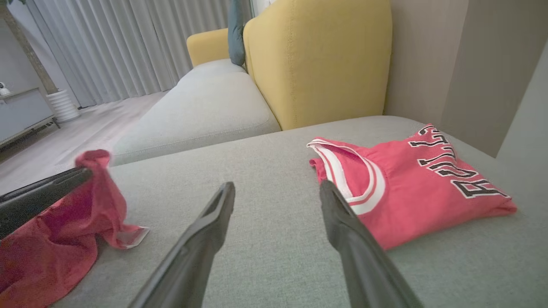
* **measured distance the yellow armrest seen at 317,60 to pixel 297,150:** 28.6 centimeters.
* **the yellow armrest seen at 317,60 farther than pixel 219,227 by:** 44.3 centimeters.
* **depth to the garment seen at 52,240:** 21.7 centimeters.
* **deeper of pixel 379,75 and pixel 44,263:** Pixel 379,75.
